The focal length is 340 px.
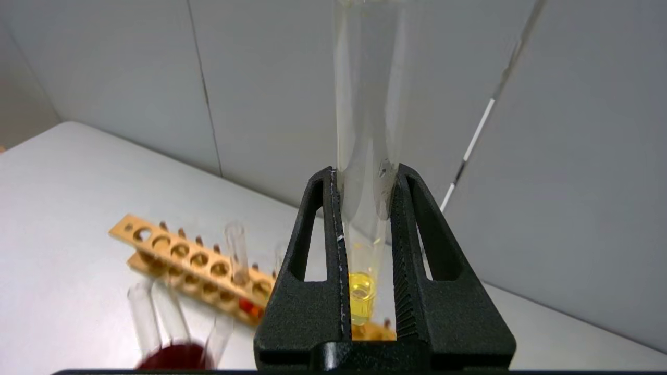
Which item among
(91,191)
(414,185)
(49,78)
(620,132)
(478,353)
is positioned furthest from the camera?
(49,78)

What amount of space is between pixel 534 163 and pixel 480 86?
0.363ft

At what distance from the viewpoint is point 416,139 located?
424 millimetres

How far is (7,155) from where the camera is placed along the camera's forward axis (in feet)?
2.10

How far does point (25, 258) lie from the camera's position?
0.49 meters

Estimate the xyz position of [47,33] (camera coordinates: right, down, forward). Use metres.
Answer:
(-0.496, -0.272, 0.579)

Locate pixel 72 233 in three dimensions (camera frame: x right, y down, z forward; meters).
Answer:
(-0.416, 0.065, 0.530)

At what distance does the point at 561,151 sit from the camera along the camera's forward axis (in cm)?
36.0

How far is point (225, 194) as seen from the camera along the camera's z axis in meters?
0.62

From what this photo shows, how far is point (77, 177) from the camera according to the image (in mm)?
617

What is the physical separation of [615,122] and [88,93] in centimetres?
82.2

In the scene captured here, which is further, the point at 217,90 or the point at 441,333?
the point at 217,90

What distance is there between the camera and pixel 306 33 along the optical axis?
0.40 meters

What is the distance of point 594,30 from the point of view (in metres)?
0.28

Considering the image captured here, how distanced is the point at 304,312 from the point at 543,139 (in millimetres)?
370

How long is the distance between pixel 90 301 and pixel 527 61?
59.6cm

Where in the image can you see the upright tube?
(361,294)

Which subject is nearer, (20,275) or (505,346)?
(505,346)
